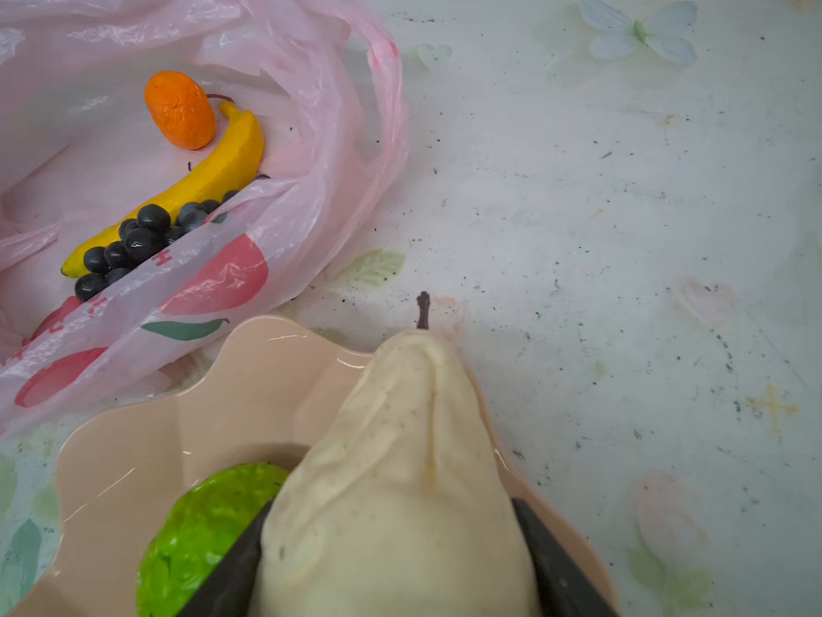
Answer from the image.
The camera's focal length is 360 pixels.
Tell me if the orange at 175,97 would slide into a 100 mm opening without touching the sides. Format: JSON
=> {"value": true}
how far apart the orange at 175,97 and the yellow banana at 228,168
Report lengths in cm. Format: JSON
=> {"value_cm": 7.1}
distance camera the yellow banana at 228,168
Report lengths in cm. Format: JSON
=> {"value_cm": 27.6}
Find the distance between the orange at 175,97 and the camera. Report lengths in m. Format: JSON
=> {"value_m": 0.282}
